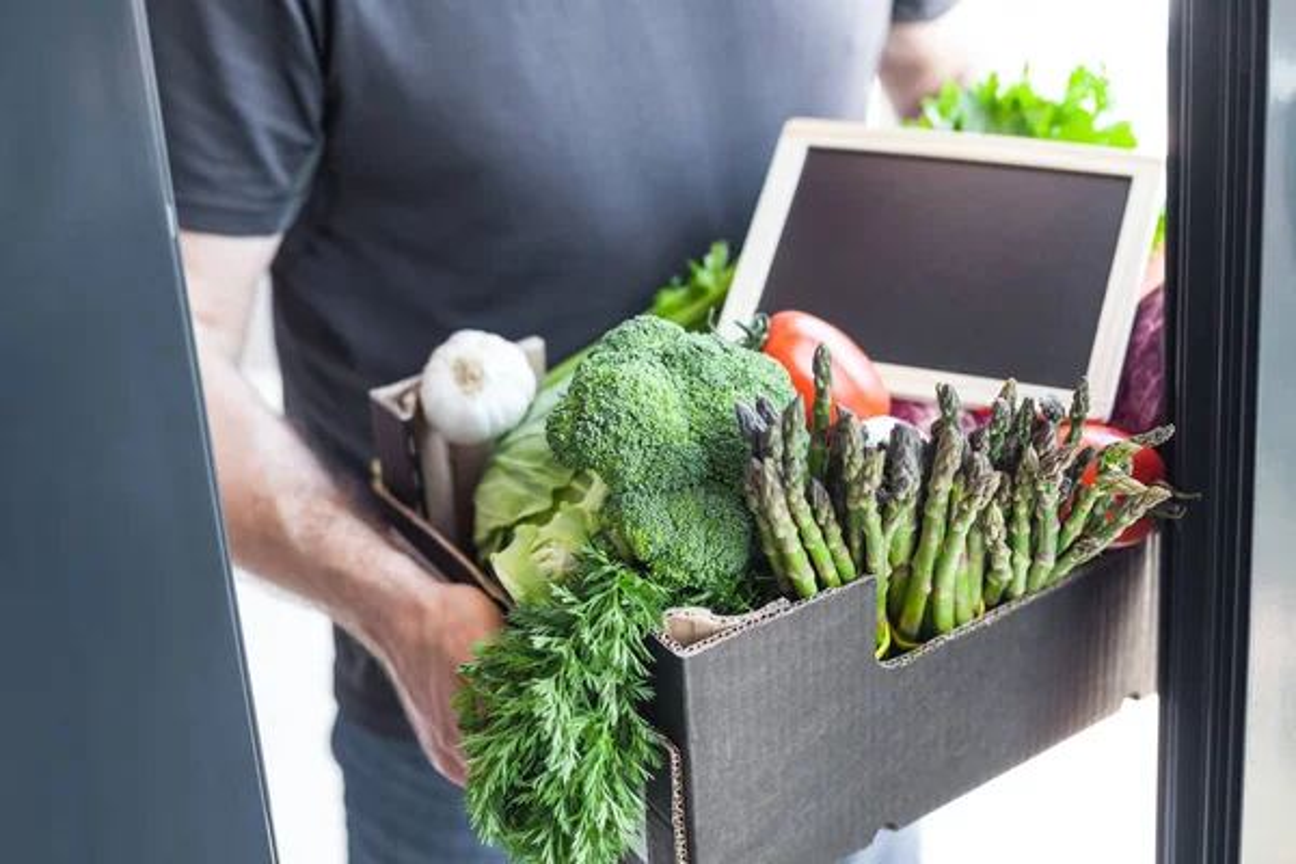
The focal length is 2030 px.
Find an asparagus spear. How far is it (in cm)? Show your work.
Pixel: (932, 530)
Edges: (910, 640), (953, 426)
Apparent size = √((953 - 910)² + (640 - 426)²) = 218 px
True size ≈ 10.4 cm
Distance from the camera = focal length · true size / apparent size = 2030 · 10.4 / 218 = 96.8 cm
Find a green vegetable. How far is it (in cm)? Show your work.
Pixel: (668, 448)
Edges: (638, 318), (722, 603)
Apparent size = √((722 - 638)² + (603 - 318)²) = 297 px
True size ≈ 14.2 cm
Distance from the camera = focal length · true size / apparent size = 2030 · 14.2 / 297 = 97.1 cm
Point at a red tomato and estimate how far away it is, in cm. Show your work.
Pixel: (845, 363)
Edges: (770, 318), (888, 411)
Apparent size = √((888 - 770)² + (411 - 318)²) = 150 px
True size ≈ 8.2 cm
Distance from the camera = focal length · true size / apparent size = 2030 · 8.2 / 150 = 111.0 cm
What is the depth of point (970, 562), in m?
0.993
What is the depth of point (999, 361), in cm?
113.1
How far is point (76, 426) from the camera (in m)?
0.726
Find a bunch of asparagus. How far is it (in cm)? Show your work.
Pixel: (940, 502)
Edges: (750, 502), (1169, 502)
Apparent size = 1169 - 750 = 419 px
True size ≈ 20.1 cm
Distance from the camera = focal length · true size / apparent size = 2030 · 20.1 / 419 = 97.4 cm
